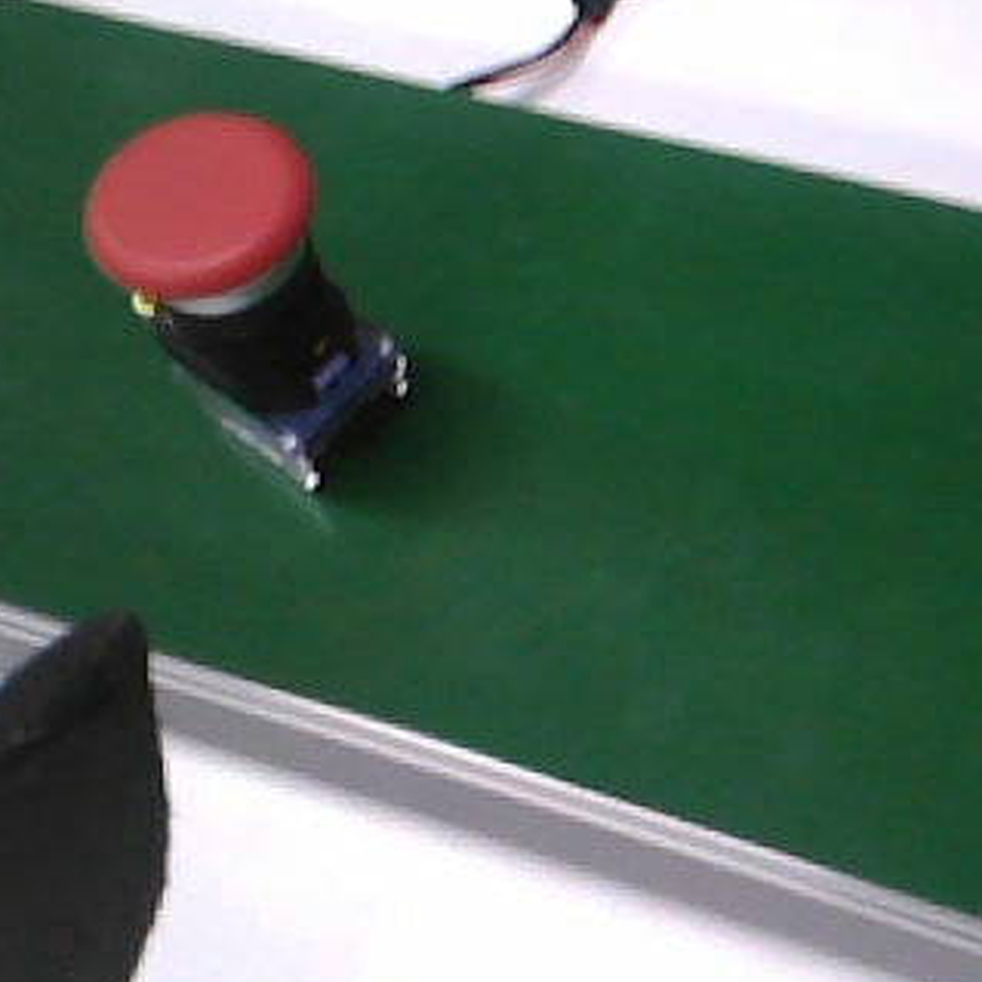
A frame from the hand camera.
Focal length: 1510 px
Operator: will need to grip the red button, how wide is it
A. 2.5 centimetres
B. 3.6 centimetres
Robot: B. 3.6 centimetres
